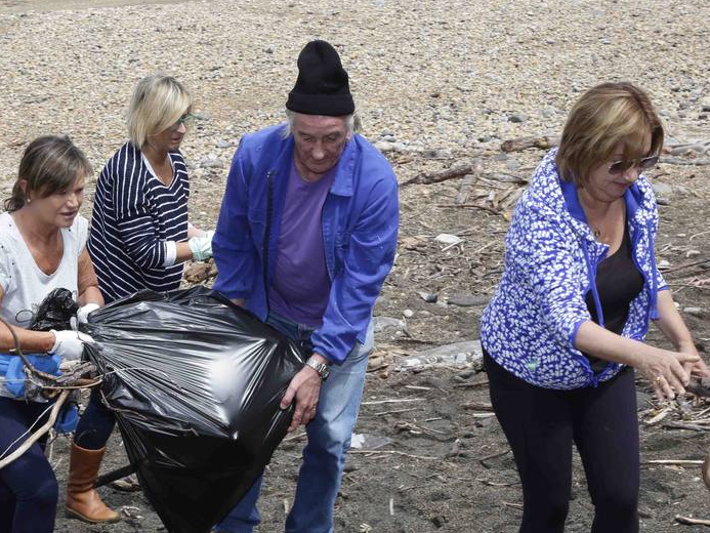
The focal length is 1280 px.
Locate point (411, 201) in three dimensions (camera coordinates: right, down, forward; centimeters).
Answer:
(39, -45, 902)

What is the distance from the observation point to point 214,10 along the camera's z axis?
15.1m

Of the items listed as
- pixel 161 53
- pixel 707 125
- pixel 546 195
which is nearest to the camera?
pixel 546 195

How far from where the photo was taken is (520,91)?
12090 mm

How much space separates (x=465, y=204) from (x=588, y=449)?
519cm

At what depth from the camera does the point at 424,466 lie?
18.1 ft

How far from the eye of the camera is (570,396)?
3670mm

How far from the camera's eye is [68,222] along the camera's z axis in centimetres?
394

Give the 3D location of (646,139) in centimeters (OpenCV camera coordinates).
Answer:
(74, -32, 337)

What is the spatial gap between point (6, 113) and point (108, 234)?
727cm

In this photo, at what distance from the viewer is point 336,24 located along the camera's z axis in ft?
47.0

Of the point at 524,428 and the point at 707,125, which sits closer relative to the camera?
the point at 524,428

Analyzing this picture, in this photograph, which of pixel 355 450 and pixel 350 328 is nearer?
pixel 350 328

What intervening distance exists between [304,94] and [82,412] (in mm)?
1874

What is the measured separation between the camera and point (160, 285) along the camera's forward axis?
5.01 meters

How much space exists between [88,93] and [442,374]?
22.7 feet

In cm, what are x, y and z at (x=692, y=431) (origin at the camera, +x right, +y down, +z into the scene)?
(141, 70, 557)

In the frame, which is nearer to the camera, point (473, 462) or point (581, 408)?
point (581, 408)

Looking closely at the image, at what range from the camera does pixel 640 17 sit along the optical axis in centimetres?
1408

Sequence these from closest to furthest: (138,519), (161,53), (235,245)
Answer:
(235,245) → (138,519) → (161,53)

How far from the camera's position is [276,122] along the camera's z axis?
457 inches

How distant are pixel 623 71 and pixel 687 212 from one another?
14.5ft

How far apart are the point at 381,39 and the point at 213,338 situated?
1008 cm
